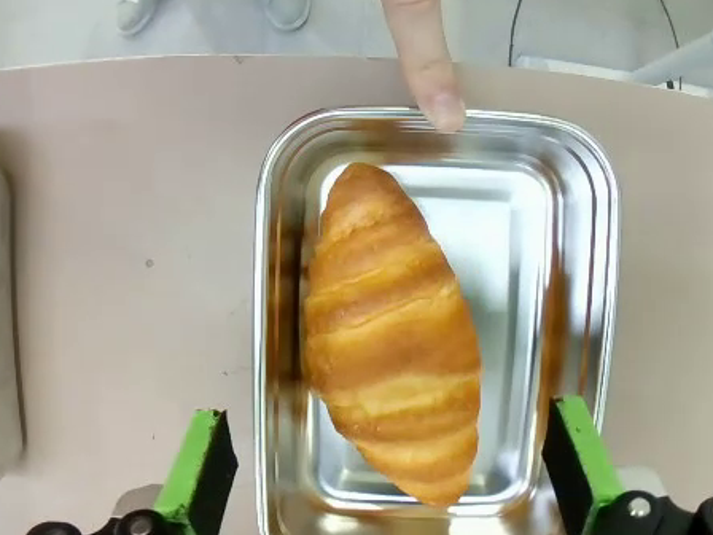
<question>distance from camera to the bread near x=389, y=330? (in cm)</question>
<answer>20.5 cm.</answer>
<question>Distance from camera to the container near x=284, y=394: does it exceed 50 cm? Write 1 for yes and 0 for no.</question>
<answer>0</answer>
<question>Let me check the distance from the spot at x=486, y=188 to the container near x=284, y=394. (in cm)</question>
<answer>12.1 cm.</answer>
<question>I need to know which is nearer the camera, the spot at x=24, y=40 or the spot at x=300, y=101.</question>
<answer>The spot at x=300, y=101.</answer>
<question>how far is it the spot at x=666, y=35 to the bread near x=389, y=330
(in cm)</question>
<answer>116.6 cm.</answer>
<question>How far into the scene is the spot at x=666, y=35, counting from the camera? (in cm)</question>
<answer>103.0 cm.</answer>
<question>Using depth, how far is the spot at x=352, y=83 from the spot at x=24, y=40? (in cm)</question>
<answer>125.4 cm.</answer>
